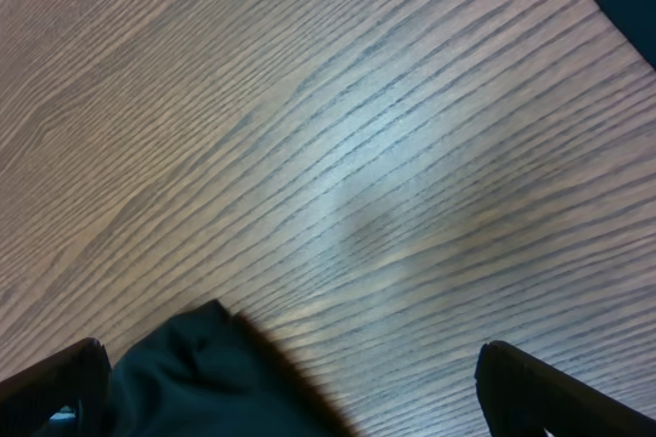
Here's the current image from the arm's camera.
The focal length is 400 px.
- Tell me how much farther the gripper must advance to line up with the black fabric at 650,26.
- Roughly 130 millimeters
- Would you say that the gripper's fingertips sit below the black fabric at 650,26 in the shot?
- Yes
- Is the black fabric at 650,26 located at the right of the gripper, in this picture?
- Yes
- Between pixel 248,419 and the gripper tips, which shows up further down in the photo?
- Pixel 248,419
